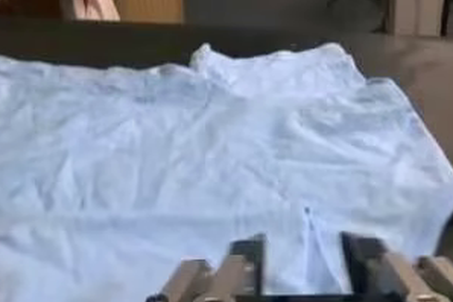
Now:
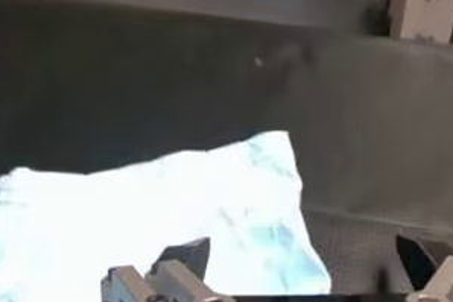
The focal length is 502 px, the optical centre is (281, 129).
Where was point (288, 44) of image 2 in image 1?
[308, 36]
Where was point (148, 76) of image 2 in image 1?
[224, 50]
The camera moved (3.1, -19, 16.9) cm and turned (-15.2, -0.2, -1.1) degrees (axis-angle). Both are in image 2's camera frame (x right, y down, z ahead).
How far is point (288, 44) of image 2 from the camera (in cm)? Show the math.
Match in image 1: (308, 36)
Lens distortion: small
With the camera's turn undone = (308, 36) rotated by (15.2, 0.2, 1.1) degrees = (316, -112)
Parallax in y = -112 − 44 = -156 px
Pixels from centre = -112 − 129 = -241 px
Depth = (focal length × move down − pixels from centre × move ahead) ÷ parallax = (502 × (-19) − (-241) × 16.9) ÷ (-156) = (-9538 − (-4072.9)) ÷ (-156) = -5465.1 ÷ (-156) = 35.0 cm
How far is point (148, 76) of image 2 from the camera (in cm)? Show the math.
Match in image 1: (224, 50)
Lens distortion: small
With the camera's turn undone = (224, 50) rotated by (15.2, 0.2, 1.1) degrees = (224, -97)
Parallax in y = -97 − 76 = -173 px
Pixels from centre = -97 − 129 = -226 px
Depth = (focal length × move down − pixels from centre × move ahead) ÷ parallax = (502 × (-19) − (-226) × 16.9) ÷ (-173) = (-9538 − (-3819.4)) ÷ (-173) = -5718.6 ÷ (-173) = 33.1 cm
